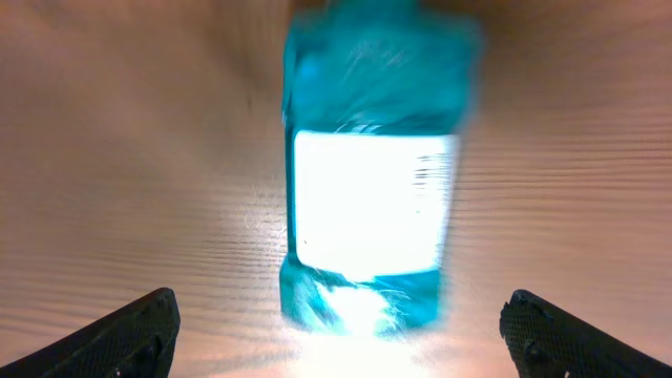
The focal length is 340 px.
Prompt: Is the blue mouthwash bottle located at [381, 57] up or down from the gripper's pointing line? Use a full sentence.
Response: For pointing at the blue mouthwash bottle located at [381, 57], the required vertical shift in gripper coordinates is up.

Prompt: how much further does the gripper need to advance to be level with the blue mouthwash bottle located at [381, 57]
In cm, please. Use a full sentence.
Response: The forward distance from the fingertips along the gripper's axis to the blue mouthwash bottle located at [381, 57] is 6.0 centimetres.

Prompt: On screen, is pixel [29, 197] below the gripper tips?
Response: No.

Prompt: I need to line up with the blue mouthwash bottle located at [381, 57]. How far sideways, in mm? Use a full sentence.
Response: The side offset from the fingertips to the blue mouthwash bottle located at [381, 57] works out to 16 millimetres to the right.

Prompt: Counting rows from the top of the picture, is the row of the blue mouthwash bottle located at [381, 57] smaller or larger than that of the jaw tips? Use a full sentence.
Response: The row number is smaller for the blue mouthwash bottle located at [381, 57].

